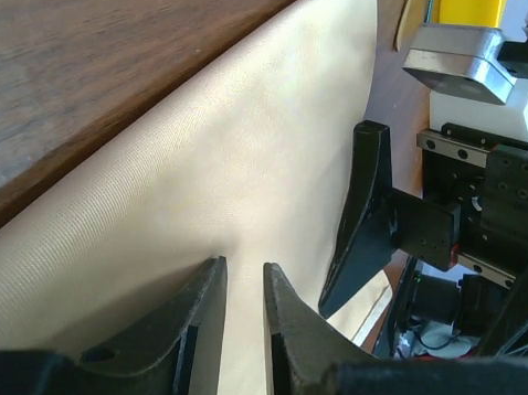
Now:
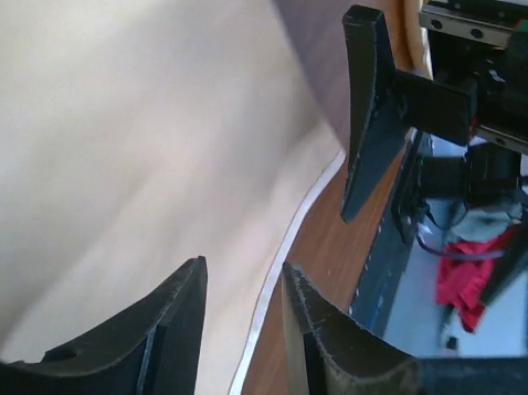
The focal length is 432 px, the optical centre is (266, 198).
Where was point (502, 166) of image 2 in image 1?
[493, 301]
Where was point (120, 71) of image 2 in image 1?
[274, 197]
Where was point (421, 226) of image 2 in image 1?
[402, 339]
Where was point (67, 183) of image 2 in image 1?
hidden
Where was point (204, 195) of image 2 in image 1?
hidden
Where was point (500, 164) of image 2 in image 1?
[492, 299]
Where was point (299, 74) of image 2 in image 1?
hidden
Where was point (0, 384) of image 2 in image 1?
on the gripper
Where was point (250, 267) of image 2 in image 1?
hidden
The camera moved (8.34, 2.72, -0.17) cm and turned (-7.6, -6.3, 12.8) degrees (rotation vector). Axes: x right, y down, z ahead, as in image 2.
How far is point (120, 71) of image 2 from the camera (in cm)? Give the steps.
In image 1: (274, 197)
Lens distortion: small
Without the rotation = (274, 197) rotated by (7.6, 6.3, -12.8) degrees = (315, 132)
Shift in x = 315 − 120 = 195 px
Pixels from centre = 315 − 266 = 49 px
Depth = (focal length × move right − pixels from centre × move ahead) / shift = (432 × 8.34 − 49 × (-0.17)) / 195 = (3602.88 − (-8.33)) / 195 = 3611.21 / 195 = 18.5 cm
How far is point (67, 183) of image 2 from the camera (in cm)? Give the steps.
In image 1: hidden, so can't triangulate
Depth by eye ≈ 16.6 cm
